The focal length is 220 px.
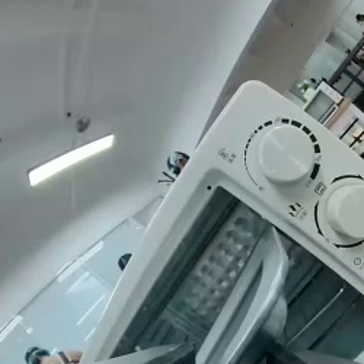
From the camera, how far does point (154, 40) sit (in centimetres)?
319.3

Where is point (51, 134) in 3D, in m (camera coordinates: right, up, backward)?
(-1.899, 0.746, -3.198)

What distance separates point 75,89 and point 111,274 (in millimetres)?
2640

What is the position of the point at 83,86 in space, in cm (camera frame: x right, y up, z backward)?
(-140.0, 137.8, -314.2)

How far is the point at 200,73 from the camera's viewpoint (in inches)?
131.30

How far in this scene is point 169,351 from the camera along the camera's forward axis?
0.081 meters

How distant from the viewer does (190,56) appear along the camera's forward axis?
3.302 metres

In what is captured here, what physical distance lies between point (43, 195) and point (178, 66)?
2765mm

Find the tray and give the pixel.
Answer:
(241,293)

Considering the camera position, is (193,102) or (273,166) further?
(193,102)

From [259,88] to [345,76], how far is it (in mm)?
3283

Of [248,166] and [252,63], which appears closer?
[248,166]

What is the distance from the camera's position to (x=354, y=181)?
128 mm

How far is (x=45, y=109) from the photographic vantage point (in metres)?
2.962

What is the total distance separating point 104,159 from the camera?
152.04 inches

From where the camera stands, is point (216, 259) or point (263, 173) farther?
point (216, 259)

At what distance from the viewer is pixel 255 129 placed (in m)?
0.151

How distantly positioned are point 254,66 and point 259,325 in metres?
4.745
